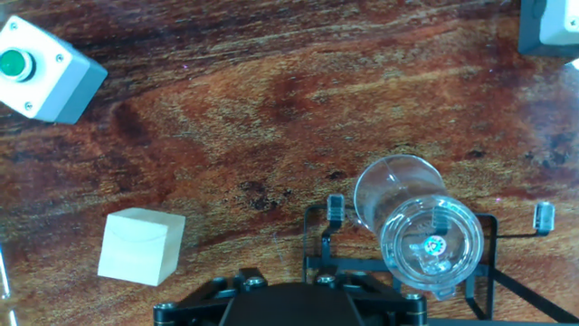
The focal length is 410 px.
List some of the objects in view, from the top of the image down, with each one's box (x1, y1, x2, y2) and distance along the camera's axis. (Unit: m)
1. white cube block: [0, 16, 108, 124]; 0.376 m
2. clear plastic cup: [355, 155, 484, 300]; 0.300 m
3. black wire rack: [302, 205, 579, 325]; 0.439 m
4. white cube block: [98, 208, 185, 286]; 0.386 m

